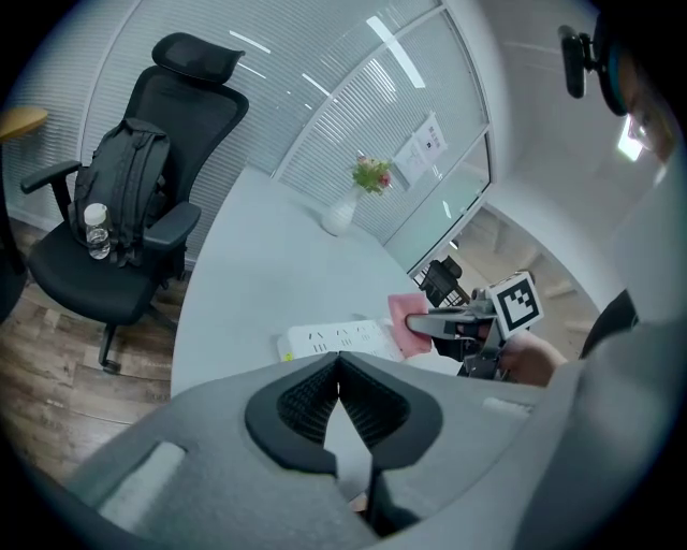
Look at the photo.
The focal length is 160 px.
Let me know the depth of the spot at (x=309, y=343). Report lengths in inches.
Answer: Its depth is about 6.2 in.
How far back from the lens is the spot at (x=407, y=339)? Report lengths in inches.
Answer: Maybe 9.7 in.
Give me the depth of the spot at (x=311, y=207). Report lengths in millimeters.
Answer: The depth is 749 mm.
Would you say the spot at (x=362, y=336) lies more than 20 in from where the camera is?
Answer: no
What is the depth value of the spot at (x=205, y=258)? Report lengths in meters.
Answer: About 0.175 m from the camera.
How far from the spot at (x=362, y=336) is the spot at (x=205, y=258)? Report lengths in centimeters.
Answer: Looks like 23.7 cm.
